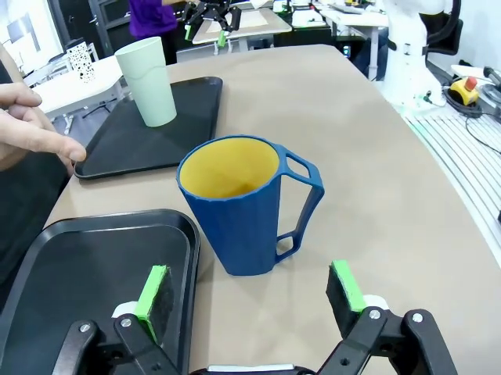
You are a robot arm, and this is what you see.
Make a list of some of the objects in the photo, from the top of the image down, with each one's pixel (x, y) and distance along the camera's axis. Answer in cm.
- light green cup: [142, 62], 41.5 cm
- black tray: [124, 144], 47.7 cm
- blue mug: [231, 184], 25.7 cm
- black tray: [75, 269], 28.4 cm

